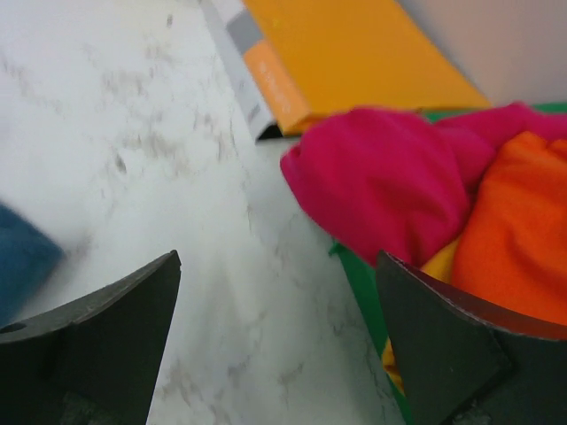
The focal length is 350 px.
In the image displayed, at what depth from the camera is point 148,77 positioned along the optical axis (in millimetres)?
279

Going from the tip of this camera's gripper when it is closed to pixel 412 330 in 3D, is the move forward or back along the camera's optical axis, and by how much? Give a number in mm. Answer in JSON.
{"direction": "back", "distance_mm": 40}

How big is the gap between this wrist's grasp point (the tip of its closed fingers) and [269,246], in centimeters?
7.1

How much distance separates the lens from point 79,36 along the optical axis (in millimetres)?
290

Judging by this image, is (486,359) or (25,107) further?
(25,107)

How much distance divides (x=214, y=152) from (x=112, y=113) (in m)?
0.081

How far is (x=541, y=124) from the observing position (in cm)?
22.0

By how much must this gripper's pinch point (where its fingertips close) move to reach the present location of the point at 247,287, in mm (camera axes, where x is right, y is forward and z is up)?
(-18, 54, -23)

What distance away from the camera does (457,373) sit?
0.082m

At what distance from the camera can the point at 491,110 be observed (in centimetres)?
22.1

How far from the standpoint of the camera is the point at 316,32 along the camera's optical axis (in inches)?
12.20

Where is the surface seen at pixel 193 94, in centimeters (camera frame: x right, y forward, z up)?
(-7.1, 27.9, 9.6)

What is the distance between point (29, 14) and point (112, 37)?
70 millimetres

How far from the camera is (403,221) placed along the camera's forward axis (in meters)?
0.157

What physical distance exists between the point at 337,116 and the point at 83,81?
0.684 feet

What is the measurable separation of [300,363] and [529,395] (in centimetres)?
14.0

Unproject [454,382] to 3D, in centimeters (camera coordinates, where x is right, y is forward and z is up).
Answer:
(4.2, 8.3, -4.1)

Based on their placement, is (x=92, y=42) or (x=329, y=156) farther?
(x=92, y=42)

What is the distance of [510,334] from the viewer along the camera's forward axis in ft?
0.210

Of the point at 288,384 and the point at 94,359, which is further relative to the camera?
the point at 288,384

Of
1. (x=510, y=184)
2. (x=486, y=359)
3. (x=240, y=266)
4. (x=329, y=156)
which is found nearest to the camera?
(x=486, y=359)

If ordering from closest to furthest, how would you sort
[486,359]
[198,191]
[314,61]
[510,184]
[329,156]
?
[486,359]
[329,156]
[510,184]
[198,191]
[314,61]

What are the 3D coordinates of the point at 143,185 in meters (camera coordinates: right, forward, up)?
(-0.090, 0.226, 0.018)

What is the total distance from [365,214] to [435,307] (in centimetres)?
6.2

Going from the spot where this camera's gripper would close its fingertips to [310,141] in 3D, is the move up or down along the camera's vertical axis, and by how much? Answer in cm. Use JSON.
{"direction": "up", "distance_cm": 5.4}

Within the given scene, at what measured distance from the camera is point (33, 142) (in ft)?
0.746

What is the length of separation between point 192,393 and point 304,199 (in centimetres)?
11.0
